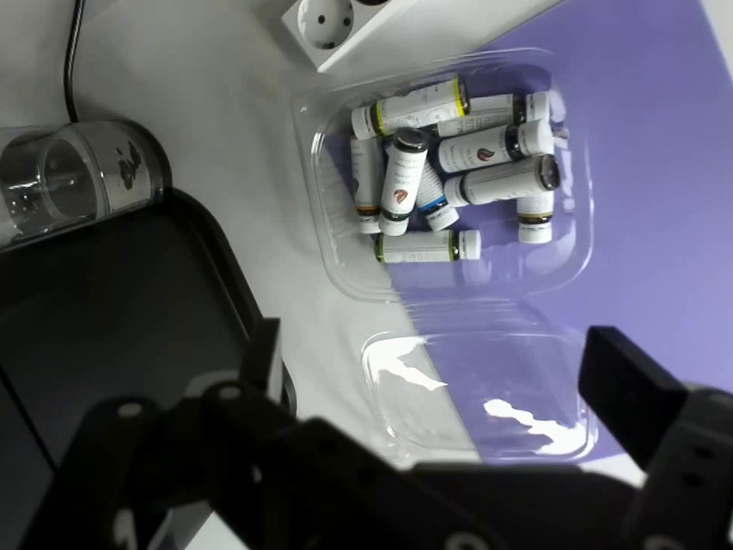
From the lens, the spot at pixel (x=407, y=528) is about 7.2 centimetres away.
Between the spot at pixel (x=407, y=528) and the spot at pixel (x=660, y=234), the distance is 39.1 centimetres.
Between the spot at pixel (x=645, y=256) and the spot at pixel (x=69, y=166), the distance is 42.7 centimetres.
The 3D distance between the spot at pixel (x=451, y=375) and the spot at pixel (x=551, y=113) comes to 22.1 centimetres.
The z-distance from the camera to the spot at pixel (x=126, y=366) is 37.2 centimetres.
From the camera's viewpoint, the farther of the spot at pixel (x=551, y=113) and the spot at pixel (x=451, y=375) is the spot at pixel (x=451, y=375).
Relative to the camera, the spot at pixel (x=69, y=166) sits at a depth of 41.1 centimetres.
